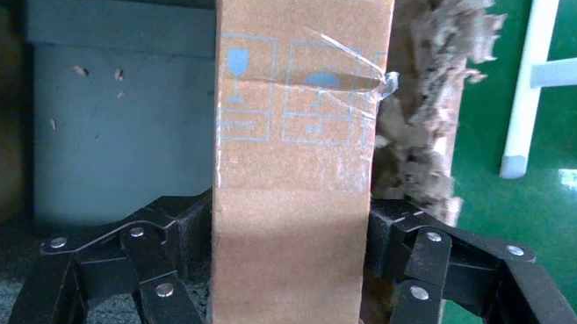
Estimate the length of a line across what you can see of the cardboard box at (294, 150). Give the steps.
True size ≈ 4.9 cm
Opposite edges: (216, 148), (372, 152)
Size in the image = √((372 − 216)² + (152 − 148)²) = 156 px
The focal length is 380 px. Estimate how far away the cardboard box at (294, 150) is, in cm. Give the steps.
Depth = focal length × true size ÷ size in the image = 380 × 4.9 ÷ 156 = 11.9 cm
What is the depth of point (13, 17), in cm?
32.0
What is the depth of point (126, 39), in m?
0.327
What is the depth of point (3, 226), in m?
0.350
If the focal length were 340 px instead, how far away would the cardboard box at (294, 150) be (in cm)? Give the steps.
Depth = focal length × true size ÷ size in the image = 340 × 4.9 ÷ 156 = 10.7 cm
